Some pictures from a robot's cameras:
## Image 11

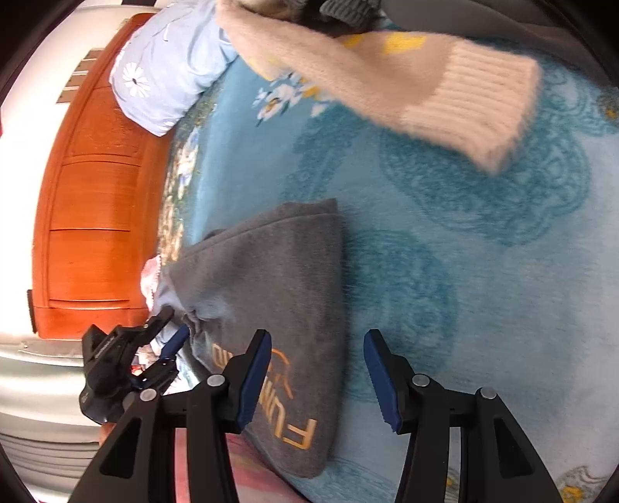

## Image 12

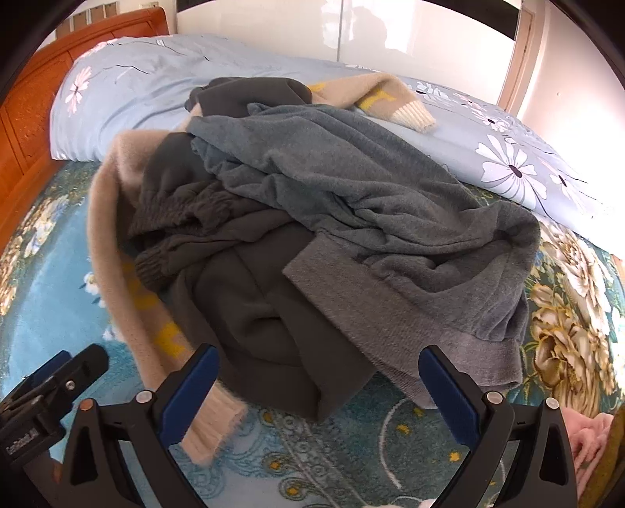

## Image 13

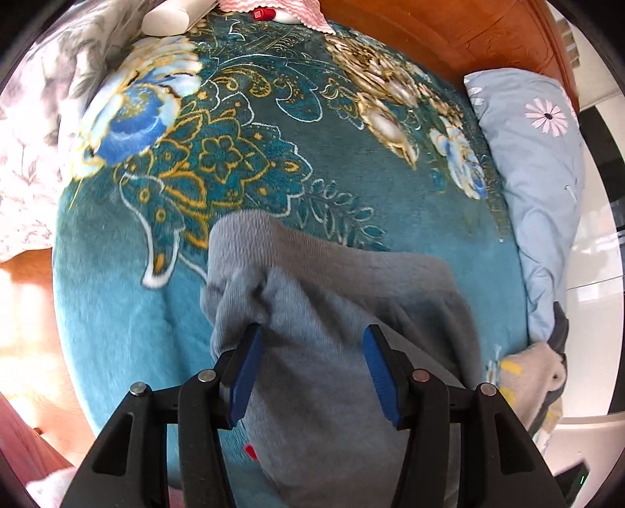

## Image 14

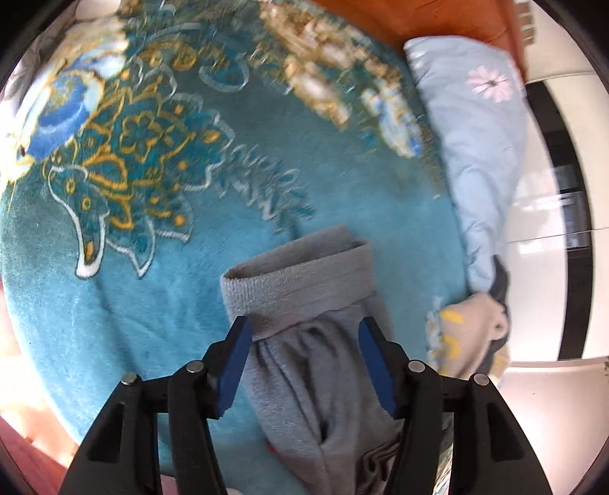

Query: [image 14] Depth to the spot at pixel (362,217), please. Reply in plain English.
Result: Looks like 25.1 cm.
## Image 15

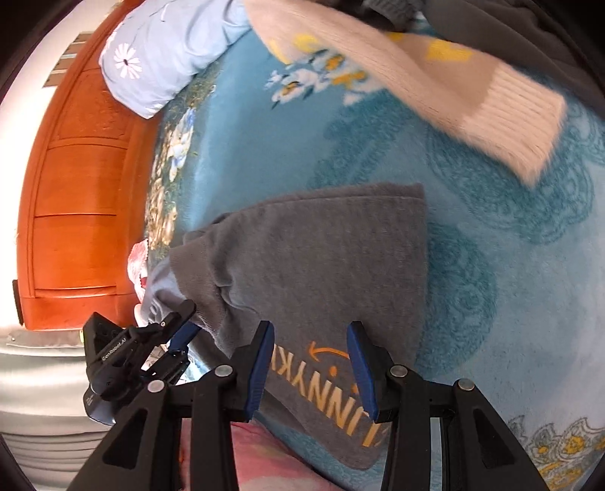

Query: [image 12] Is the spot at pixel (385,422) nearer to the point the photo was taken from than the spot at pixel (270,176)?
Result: yes
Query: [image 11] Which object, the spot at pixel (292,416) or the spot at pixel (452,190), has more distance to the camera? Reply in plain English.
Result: The spot at pixel (292,416), by depth.
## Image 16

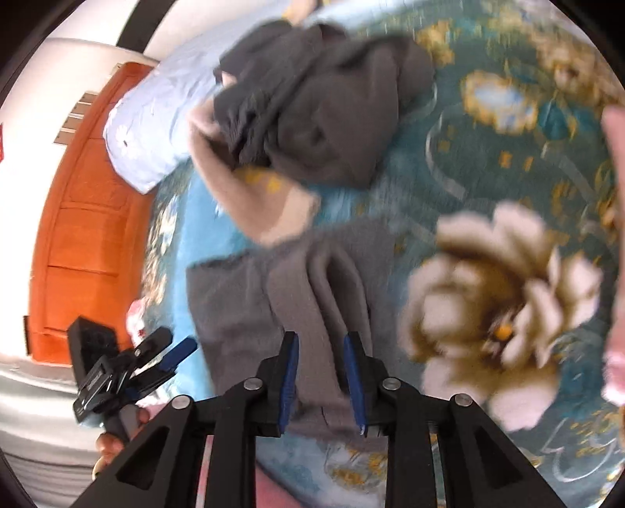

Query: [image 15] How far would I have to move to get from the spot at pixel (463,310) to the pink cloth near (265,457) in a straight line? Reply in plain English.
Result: They're about 25.7 cm apart.
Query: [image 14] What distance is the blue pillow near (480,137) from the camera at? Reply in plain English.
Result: Roughly 40.6 cm.
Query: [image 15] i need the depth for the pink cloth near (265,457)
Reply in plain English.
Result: Somewhere near 19.8 cm.
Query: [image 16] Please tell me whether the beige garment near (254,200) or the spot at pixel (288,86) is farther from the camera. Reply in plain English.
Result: The beige garment near (254,200), I'd say.
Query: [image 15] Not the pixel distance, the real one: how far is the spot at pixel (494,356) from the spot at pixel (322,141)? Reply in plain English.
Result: Estimated: 20.6 cm.
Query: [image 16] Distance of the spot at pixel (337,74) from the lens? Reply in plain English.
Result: Somewhere near 19.6 cm.
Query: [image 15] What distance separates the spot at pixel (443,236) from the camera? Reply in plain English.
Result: Around 12.2 cm.
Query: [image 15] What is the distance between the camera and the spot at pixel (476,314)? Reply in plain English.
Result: Depth: 10.8 cm.
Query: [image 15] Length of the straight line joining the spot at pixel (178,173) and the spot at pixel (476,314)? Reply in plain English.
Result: I get 54.5 cm.
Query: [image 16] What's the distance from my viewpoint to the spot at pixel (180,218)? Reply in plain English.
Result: The spot at pixel (180,218) sits about 56.1 cm away.
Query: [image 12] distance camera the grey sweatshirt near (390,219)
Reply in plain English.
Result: Depth: 16.7 cm.
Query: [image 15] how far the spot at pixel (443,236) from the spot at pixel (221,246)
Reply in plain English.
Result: Estimated: 17.9 cm.
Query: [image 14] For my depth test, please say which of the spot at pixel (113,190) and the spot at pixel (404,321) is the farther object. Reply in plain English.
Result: The more distant is the spot at pixel (404,321).
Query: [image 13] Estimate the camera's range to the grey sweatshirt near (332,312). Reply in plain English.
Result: I'd estimate 13.4 cm.
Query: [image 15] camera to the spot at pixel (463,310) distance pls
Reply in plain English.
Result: About 11.3 cm from the camera.
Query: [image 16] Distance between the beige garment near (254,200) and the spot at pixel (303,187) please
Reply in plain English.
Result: About 7.7 cm.
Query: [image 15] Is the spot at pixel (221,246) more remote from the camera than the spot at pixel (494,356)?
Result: yes
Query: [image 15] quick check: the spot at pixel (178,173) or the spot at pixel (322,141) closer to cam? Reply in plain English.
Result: The spot at pixel (322,141) is closer.
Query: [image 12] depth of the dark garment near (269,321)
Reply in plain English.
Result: It's about 16.5 cm away.
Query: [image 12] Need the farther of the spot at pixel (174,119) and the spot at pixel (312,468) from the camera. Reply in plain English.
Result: The spot at pixel (174,119) is further away.
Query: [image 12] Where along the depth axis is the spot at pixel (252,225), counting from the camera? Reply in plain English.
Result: I'd estimate 17.5 cm.
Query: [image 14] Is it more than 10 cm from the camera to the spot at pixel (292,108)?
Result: yes
